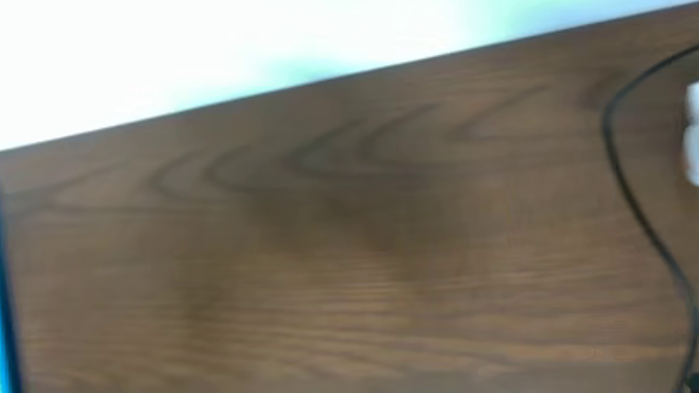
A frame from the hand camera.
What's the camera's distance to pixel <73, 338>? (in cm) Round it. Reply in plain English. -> In this image, the depth of pixel <73, 338> is roughly 69 cm.
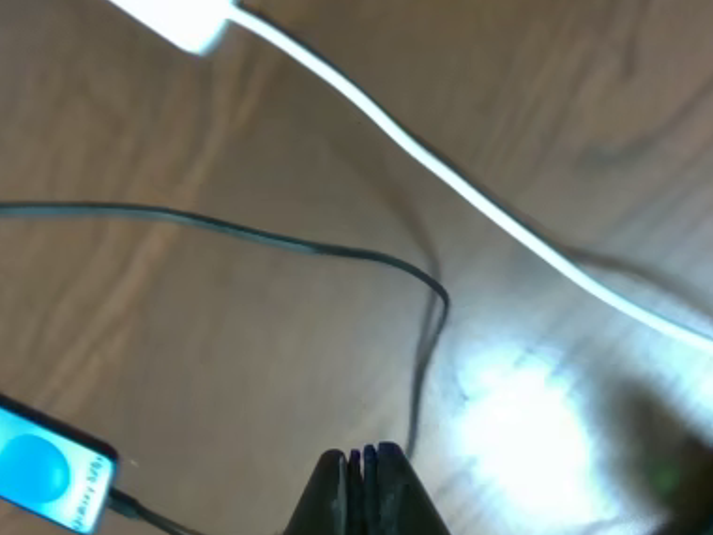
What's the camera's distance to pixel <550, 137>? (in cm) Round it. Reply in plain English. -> In this image, the depth of pixel <550, 137> is roughly 36 cm.
